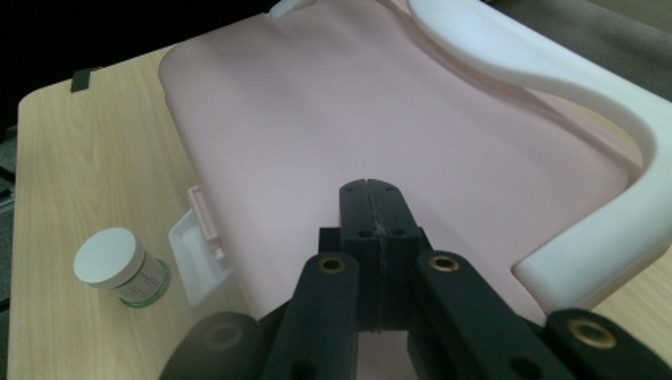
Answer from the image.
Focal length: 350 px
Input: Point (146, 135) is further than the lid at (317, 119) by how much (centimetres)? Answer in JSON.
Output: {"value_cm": 21.4}
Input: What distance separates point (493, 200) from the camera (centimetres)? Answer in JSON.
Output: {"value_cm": 11.2}
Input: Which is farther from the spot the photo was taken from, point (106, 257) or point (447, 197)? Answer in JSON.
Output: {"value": "point (106, 257)"}
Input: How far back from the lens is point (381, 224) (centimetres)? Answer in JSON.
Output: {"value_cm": 8.1}
